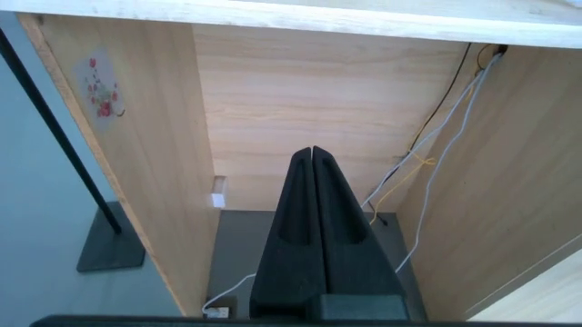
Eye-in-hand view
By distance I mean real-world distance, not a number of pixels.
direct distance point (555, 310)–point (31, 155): 1961 millimetres
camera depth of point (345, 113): 893 millimetres
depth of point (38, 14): 250 millimetres
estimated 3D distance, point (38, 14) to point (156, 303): 864 millimetres
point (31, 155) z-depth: 1311 millimetres
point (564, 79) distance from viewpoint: 586 millimetres
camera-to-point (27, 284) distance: 920 millimetres
